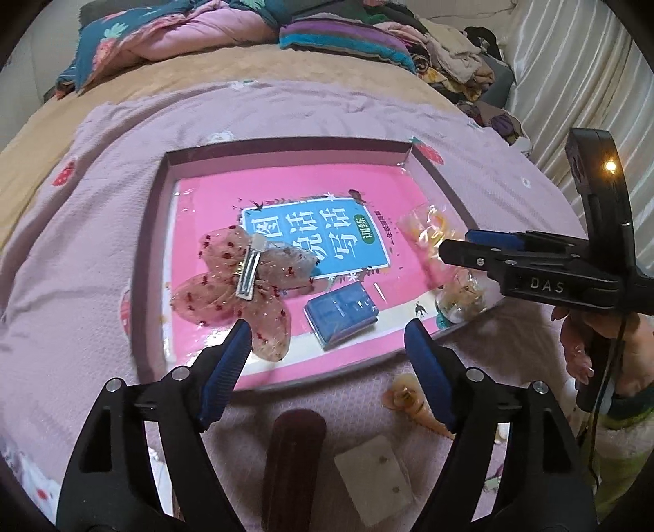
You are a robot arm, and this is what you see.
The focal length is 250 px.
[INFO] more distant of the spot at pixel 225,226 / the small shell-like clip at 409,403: the spot at pixel 225,226
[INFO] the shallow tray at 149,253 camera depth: 16.2 centimeters
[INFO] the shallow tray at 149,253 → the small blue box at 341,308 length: 15.3 centimeters
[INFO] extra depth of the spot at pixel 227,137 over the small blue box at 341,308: 11.4 centimeters
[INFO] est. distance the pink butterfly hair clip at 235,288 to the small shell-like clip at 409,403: 13.9 centimeters
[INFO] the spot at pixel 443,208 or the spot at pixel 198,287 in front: the spot at pixel 198,287
